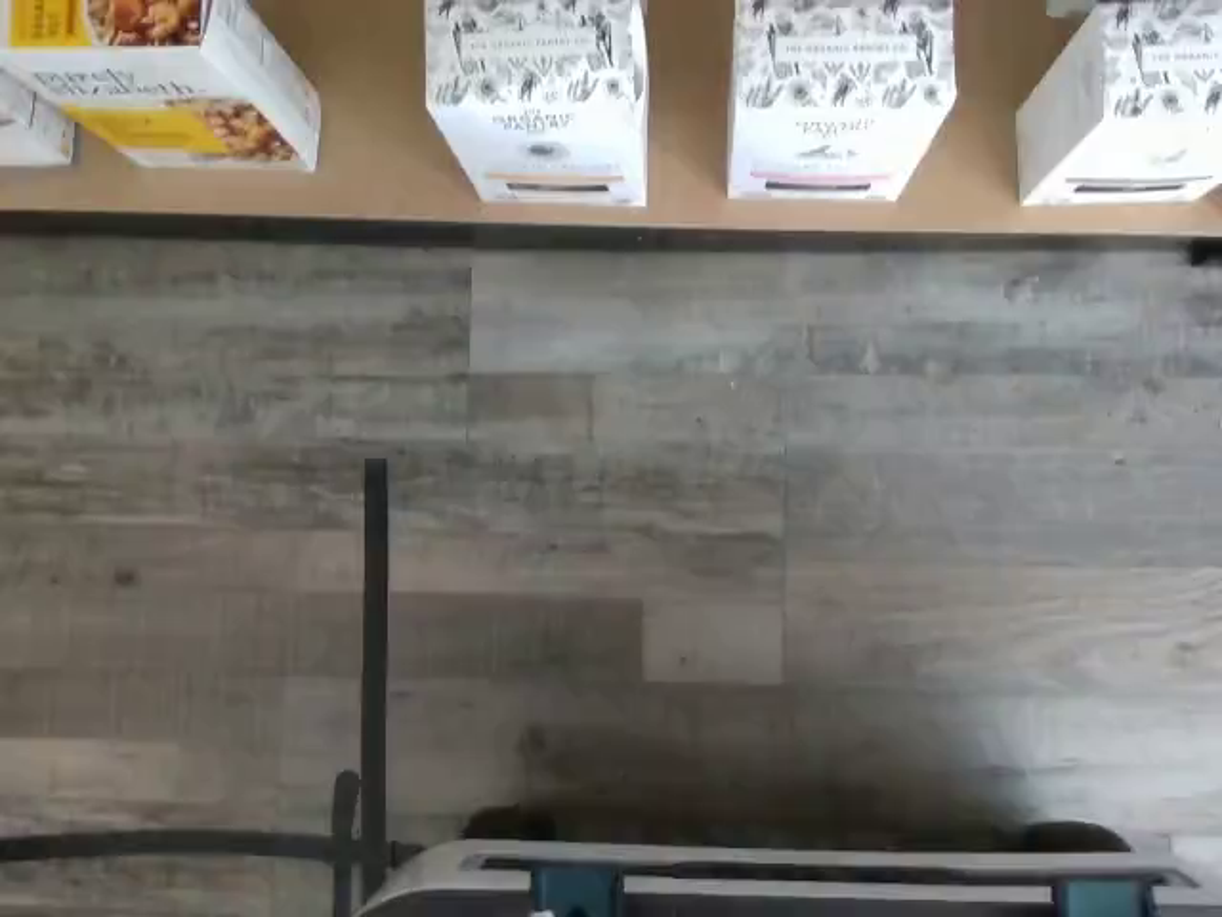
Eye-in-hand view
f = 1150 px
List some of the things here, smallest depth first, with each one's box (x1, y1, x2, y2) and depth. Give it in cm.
- white patterned box: [1016, 0, 1222, 204]; 63.8 cm
- white patterned box: [727, 0, 957, 201]; 64.3 cm
- white patterned box: [424, 0, 647, 206]; 64.9 cm
- yellow white cereal box: [0, 0, 321, 170]; 68.7 cm
- white patterned box: [0, 71, 74, 166]; 80.4 cm

